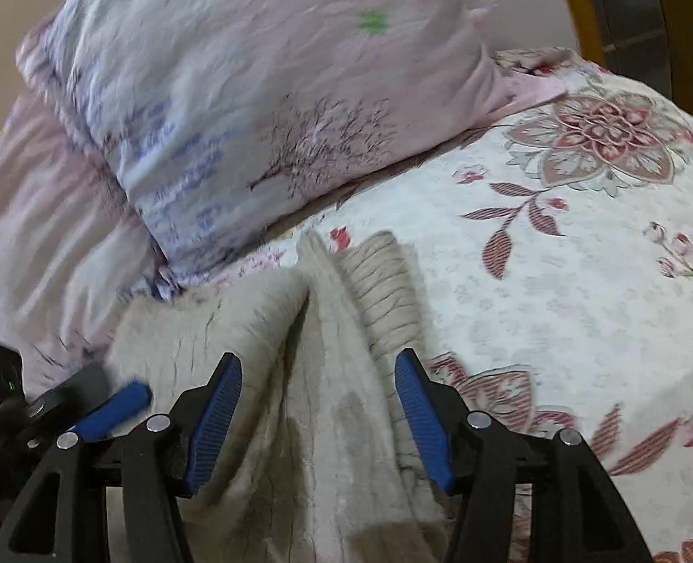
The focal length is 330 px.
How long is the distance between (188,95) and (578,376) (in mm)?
321

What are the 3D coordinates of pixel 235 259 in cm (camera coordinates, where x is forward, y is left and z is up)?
(32.6, 11.5, 2.3)

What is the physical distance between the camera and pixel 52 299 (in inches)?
11.02

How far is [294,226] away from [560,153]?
0.819ft

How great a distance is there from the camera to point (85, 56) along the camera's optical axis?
7.27 inches

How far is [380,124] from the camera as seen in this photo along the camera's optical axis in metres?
0.246

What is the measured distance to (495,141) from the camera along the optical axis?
0.819 feet

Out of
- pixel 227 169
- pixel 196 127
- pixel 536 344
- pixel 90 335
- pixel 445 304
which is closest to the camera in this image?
pixel 536 344

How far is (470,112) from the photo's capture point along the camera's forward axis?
0.833 ft

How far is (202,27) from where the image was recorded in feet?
0.597

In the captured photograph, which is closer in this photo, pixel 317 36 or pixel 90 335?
pixel 317 36

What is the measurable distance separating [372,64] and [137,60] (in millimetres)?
202

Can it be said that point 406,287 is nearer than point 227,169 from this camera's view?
Yes

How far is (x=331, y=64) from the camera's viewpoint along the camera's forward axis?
0.210 metres

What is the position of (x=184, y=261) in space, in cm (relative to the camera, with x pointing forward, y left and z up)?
(31.9, 17.2, 2.1)

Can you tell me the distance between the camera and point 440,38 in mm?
208

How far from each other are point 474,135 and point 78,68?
1.326 feet

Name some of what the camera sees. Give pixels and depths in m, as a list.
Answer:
- beige knitted garment (309,408): 0.154 m
- flowered bedspread (560,275): 0.154 m
